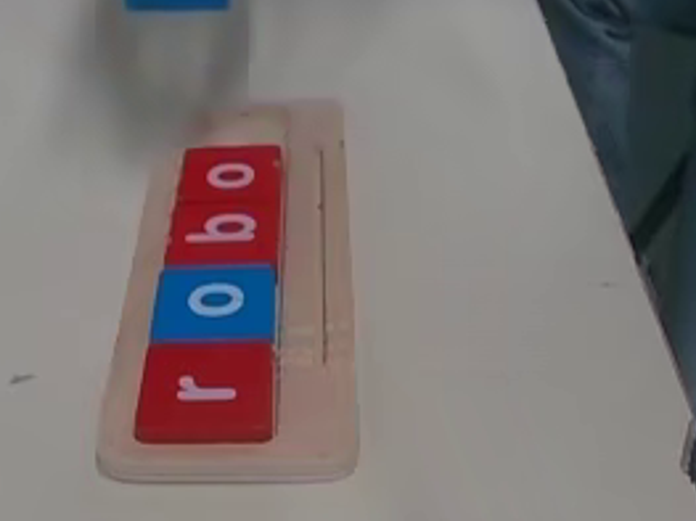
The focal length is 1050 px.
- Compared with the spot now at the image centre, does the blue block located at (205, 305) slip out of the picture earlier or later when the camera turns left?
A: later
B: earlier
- A
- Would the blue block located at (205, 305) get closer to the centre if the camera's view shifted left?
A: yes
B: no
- A
